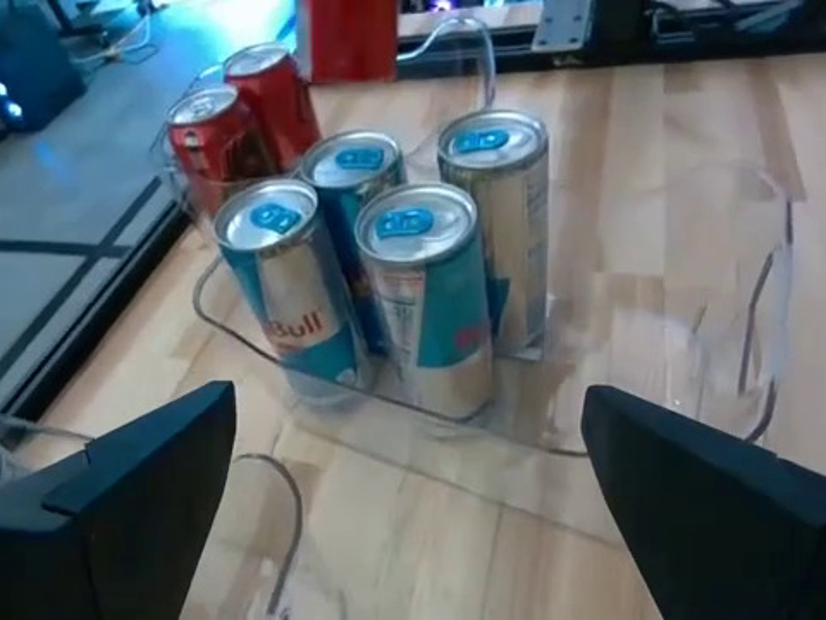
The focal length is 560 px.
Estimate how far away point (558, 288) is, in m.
0.377
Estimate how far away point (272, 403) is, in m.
0.365
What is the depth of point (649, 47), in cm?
53.6
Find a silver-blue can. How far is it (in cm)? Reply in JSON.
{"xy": [271, 226], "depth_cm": 25.8}
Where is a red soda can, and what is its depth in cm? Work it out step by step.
Position in the image: (346, 31)
Opposite edges: (296, 41), (396, 41)
Apparent size = 396 - 296 = 100 px
True size: about 6.7 cm
Depth = focal length * true size / apparent size = 560 * 6.7 / 100 = 37.5 cm
